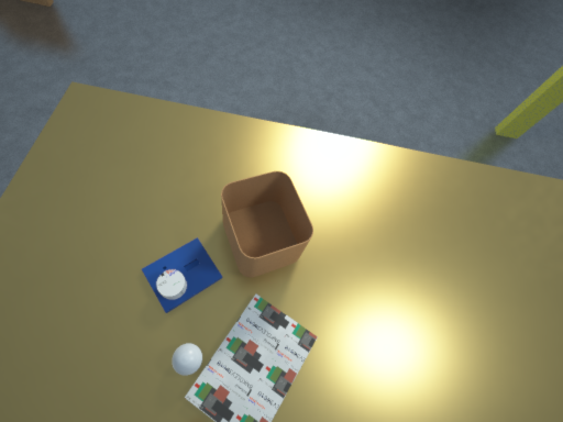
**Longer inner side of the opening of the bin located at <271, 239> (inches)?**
5.1 in.

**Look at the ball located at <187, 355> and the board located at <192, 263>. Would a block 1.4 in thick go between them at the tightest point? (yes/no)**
Yes.

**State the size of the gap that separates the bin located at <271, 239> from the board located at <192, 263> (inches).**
1.2 in.

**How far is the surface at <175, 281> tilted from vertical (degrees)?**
90°.

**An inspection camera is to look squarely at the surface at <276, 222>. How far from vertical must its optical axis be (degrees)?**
0°.

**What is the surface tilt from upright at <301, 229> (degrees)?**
0°.

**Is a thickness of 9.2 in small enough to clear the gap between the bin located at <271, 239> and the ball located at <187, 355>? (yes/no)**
No.

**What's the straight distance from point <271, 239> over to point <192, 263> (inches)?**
5.7 in.

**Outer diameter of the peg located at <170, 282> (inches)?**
1.7 in.

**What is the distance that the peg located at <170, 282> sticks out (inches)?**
1.0 in.

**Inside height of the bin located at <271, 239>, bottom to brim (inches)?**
4.2 in.

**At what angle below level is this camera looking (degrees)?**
63°.

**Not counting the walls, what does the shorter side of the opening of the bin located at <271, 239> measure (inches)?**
4.6 in.

